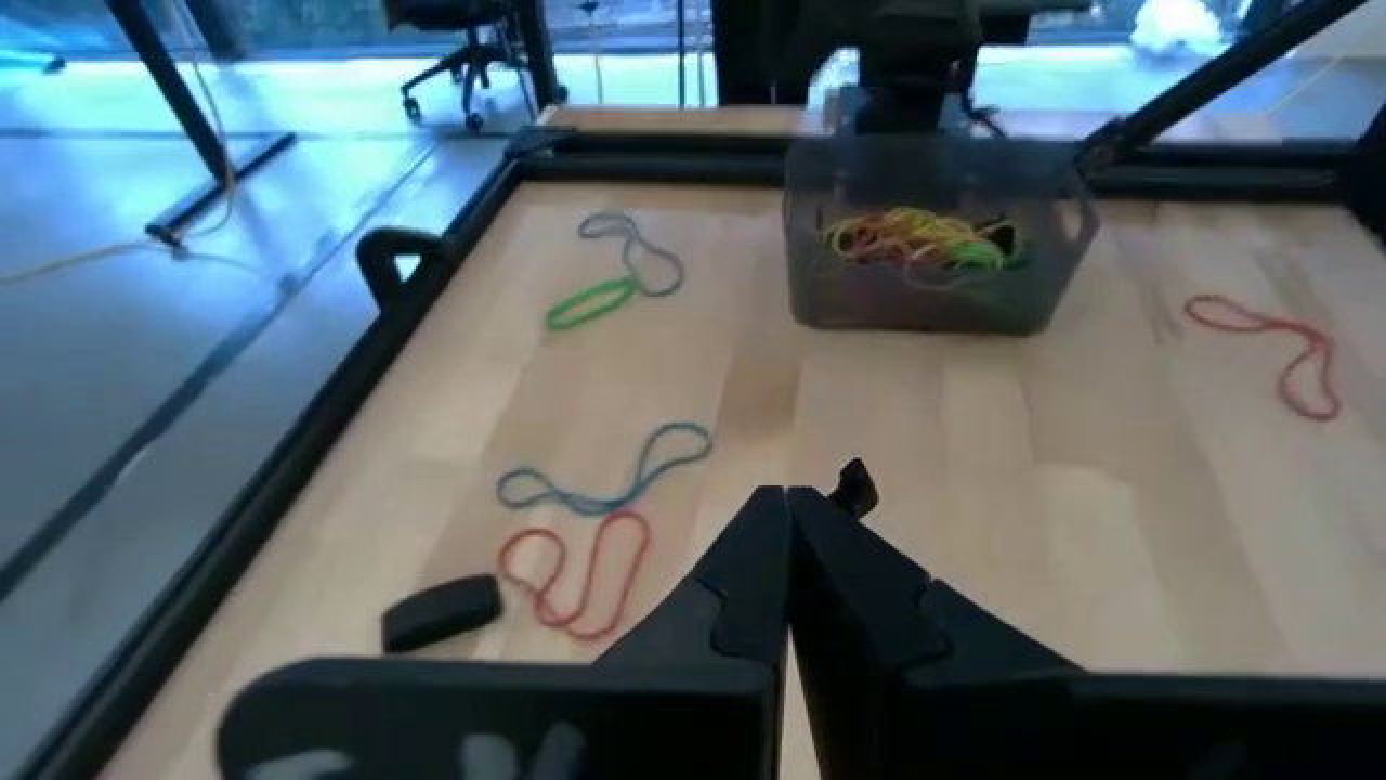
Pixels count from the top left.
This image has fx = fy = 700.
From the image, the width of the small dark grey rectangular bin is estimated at 7.5 inches.
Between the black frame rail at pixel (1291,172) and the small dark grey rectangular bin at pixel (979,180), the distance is 10.9 inches.
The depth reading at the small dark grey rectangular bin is 21.5 inches.
